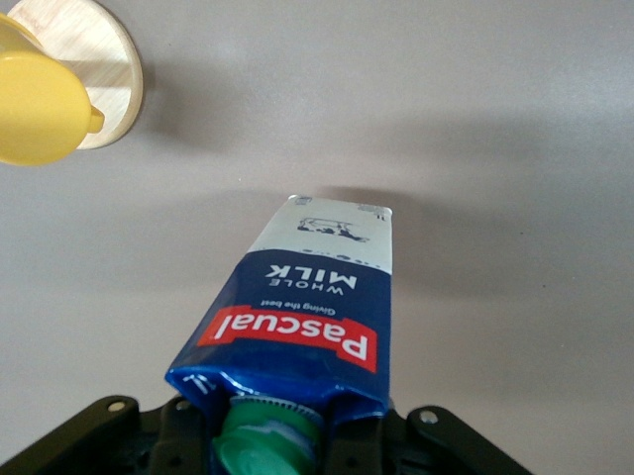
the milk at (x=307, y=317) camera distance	121 millimeters
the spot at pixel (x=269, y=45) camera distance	324 millimeters
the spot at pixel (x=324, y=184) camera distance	355 millimeters
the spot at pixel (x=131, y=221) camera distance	386 millimeters
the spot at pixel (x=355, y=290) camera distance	138 millimeters
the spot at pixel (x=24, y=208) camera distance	393 millimeters
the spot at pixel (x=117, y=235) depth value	392 millimeters
